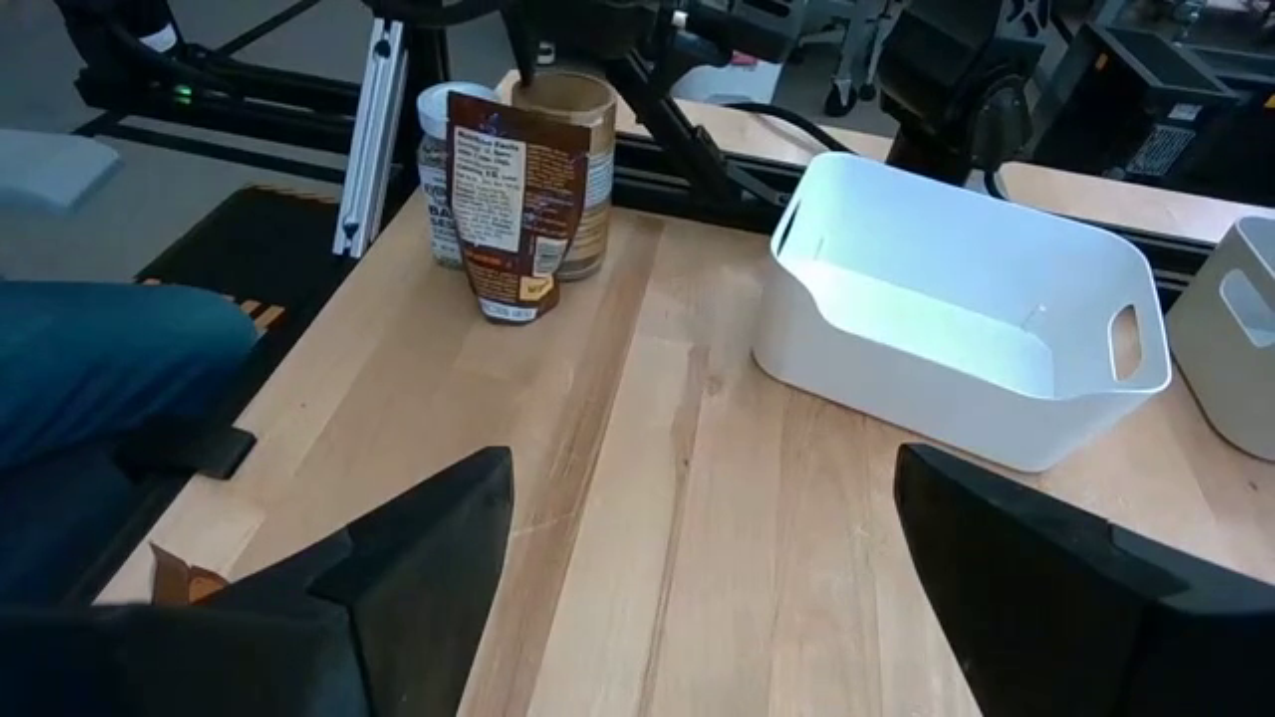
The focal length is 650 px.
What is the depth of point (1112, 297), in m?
0.36
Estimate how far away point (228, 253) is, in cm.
156.7
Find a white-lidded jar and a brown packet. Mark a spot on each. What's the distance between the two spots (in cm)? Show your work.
White-lidded jar: at (431, 102), depth ≈ 34.2 cm
Brown packet: at (520, 152), depth ≈ 33.2 cm
Difference in the image plane ≈ 5.8 cm
Depth difference = 34.2 - 33.2 = 1.0 cm
Straight-line distance = √(difference in the image plane² + depth difference²) = √(5.8² + 1.0²) = 5.9 cm
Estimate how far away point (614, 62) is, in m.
0.40
